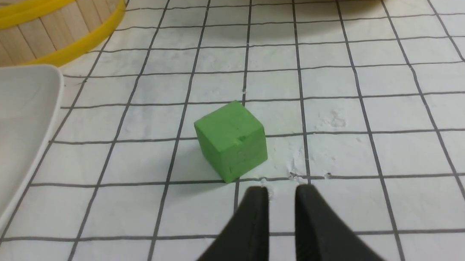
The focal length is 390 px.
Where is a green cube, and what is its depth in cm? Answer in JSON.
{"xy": [228, 129], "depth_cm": 25.4}
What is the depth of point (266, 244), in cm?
11.1
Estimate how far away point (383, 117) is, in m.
0.304
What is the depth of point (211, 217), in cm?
24.9
